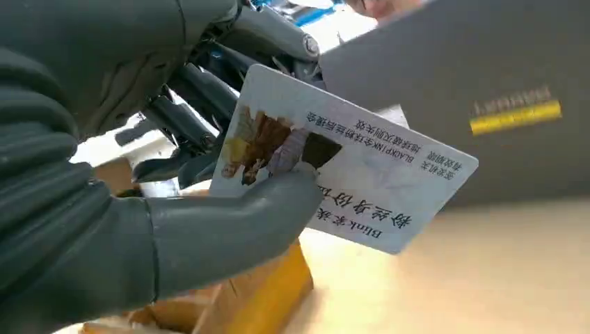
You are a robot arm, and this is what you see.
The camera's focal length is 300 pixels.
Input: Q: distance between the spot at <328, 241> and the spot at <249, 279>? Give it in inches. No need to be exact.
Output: About 7 in.
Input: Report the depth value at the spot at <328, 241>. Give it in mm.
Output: About 430 mm.
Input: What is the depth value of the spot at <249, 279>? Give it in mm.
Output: About 259 mm.
